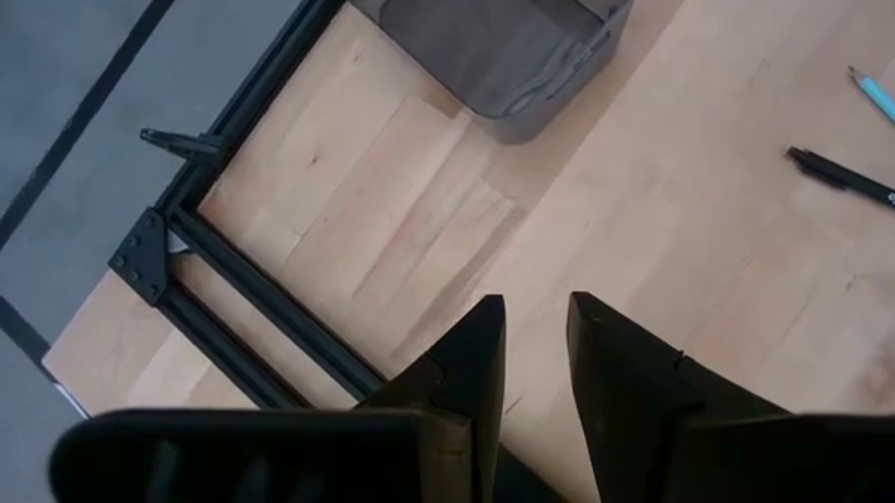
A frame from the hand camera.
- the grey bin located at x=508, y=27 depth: 382 mm
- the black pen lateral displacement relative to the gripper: 210 mm to the right
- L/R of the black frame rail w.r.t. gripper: left
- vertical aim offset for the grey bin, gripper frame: 80 mm up
